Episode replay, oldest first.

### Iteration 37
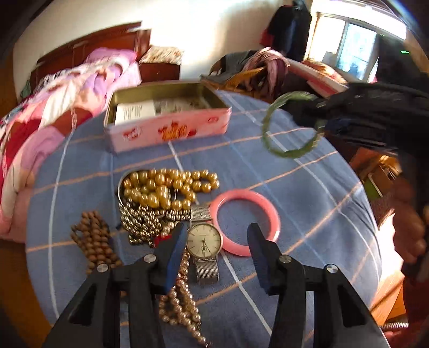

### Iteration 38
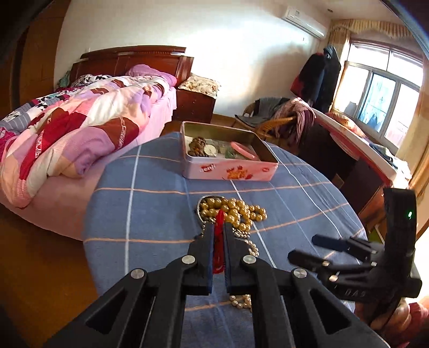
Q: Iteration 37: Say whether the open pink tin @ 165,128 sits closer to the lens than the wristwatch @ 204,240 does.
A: no
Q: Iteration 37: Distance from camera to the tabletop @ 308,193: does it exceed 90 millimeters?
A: yes
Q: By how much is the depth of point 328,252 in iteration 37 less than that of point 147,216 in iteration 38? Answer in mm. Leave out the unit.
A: 59
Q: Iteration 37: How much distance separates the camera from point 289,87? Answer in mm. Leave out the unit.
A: 1287
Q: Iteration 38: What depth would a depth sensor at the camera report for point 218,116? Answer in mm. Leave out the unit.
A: 2484
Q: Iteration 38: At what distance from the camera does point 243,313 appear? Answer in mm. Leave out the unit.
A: 133
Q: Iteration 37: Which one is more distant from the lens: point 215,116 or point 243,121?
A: point 243,121
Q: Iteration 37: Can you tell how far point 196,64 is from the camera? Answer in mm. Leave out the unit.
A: 1939
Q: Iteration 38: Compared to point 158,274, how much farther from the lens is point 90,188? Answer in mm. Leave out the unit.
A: 348
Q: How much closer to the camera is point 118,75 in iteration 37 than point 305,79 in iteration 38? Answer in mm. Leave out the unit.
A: 758
